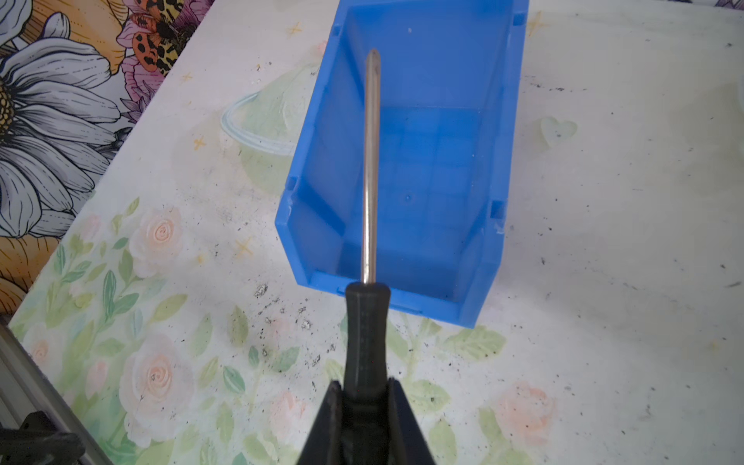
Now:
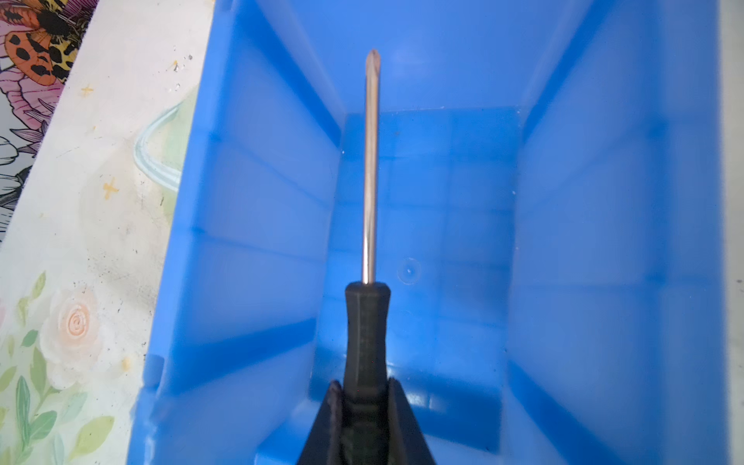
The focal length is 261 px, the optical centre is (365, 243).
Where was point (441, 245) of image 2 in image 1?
[427, 183]
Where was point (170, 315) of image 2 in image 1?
[301, 159]
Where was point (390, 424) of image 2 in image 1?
on the gripper
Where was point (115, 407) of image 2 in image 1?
[189, 288]
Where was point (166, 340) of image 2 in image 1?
[298, 169]
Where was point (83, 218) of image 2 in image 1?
[175, 161]
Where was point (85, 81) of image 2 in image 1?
[186, 70]
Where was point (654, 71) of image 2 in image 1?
[501, 74]
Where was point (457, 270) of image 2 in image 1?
[436, 197]
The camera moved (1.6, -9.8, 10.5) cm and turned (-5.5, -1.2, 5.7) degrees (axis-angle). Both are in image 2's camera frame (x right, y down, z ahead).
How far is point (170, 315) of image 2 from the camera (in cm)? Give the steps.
In image 1: (301, 159)
Lens distortion: small
Without the rotation = (301, 159) rotated by (5.5, 1.2, -5.7) degrees = (295, 138)
Parallax in y = 138 - 315 = -177 px
Pixels from centre = 138 - 243 = -105 px
Depth = (focal length * move down - pixels from centre * move ahead) / parallax = (261 * (-9.8) - (-105) * 10.5) / (-177) = (-2557.8 - (-1102.5)) / (-177) = -1455.3 / (-177) = 8.2 cm
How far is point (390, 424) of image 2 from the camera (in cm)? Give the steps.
In image 1: it moves with the camera, so can't triangulate
Depth: about 7.1 cm
